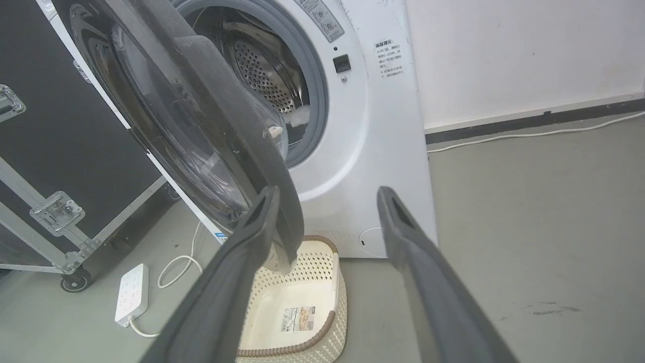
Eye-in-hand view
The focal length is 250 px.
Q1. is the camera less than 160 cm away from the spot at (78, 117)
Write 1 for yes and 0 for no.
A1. 1

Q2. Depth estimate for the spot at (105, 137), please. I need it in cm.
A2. 102.3

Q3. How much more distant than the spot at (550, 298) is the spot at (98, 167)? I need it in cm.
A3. 54.6

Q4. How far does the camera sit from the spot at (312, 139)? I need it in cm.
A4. 45.6

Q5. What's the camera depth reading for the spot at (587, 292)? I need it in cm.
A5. 41.9

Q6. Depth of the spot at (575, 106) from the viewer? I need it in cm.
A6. 73.6

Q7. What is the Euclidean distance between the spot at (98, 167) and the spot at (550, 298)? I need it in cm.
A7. 146.8

